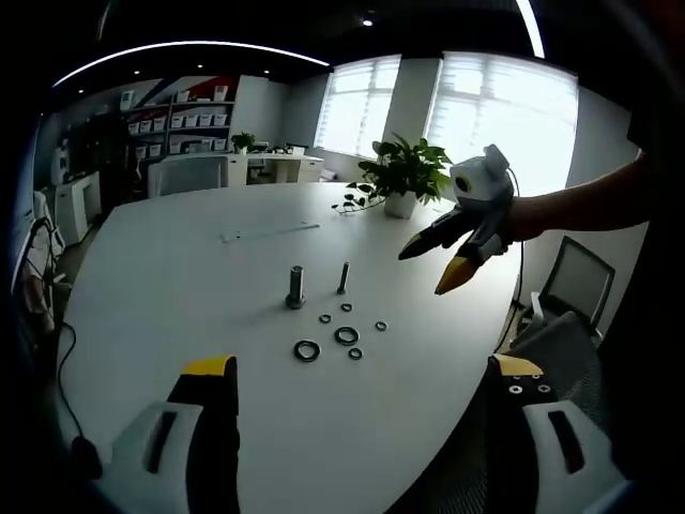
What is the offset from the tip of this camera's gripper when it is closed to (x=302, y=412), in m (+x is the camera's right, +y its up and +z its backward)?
(-0.064, -0.109, -0.090)

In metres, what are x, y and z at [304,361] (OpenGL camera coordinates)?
(-0.068, -0.131, -0.270)

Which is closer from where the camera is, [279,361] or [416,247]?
[279,361]

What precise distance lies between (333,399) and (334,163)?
3.963 metres

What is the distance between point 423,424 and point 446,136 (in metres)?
2.849

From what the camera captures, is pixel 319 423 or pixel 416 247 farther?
pixel 416 247

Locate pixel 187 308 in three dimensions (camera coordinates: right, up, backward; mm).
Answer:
(-270, -76, -283)

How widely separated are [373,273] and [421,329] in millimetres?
181

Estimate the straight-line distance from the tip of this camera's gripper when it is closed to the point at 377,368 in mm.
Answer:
191

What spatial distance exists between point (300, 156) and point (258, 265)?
3015 mm

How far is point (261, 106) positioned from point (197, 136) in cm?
165.2

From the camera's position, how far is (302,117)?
415.4 cm

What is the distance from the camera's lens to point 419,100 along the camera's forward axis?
232.2 cm

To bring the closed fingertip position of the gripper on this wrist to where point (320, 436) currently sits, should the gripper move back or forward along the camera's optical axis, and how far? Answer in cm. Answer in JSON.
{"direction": "forward", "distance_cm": 6.9}

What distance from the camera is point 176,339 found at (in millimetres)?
228

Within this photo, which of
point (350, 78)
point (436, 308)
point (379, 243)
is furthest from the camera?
point (350, 78)

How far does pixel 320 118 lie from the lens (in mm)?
3774

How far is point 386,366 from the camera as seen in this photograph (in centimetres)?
29.0

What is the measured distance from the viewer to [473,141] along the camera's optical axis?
2.064 meters

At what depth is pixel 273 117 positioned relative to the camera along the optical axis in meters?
4.364

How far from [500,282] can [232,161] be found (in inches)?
105.41

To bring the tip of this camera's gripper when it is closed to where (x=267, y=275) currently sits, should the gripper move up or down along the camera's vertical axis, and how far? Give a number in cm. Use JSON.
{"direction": "up", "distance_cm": 3.0}

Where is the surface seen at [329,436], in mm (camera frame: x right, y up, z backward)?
(-29, -185, -187)

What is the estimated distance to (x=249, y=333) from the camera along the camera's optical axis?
0.937ft

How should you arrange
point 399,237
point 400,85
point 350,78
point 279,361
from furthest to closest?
point 350,78 → point 400,85 → point 399,237 → point 279,361

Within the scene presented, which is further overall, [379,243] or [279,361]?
[379,243]

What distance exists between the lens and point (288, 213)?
754mm
